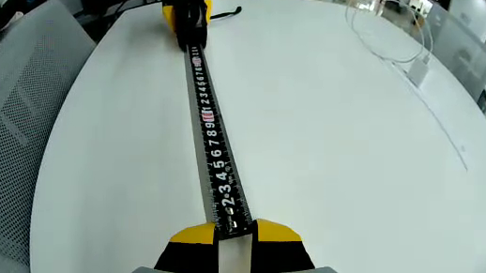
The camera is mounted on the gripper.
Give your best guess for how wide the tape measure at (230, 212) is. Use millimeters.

27 millimeters

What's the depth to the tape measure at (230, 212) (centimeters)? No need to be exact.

12 centimeters

